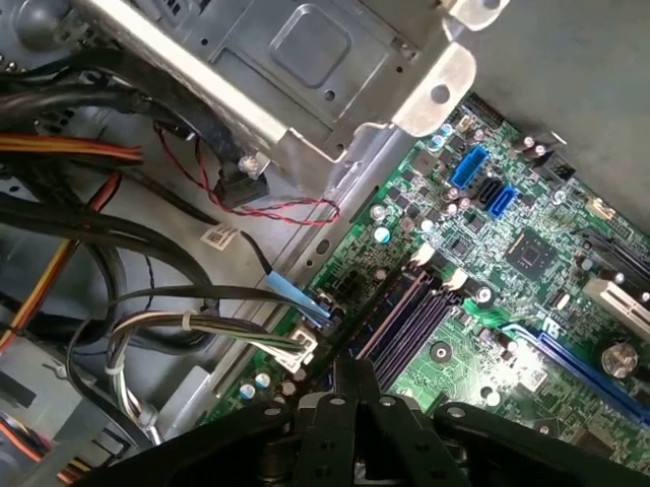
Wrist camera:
Give me the direct distance from pixel column 240, row 387 to pixel column 462, row 380. Measure in cm.
11.9
From where this photo was taken, how far away is pixel column 540, row 300, in cm?
21.7
Is pixel column 346, row 129 more in the foreground than pixel column 571, row 68? Return a boolean.
False
In this picture, how far from the camera is pixel column 318, row 242, in cm?
21.9
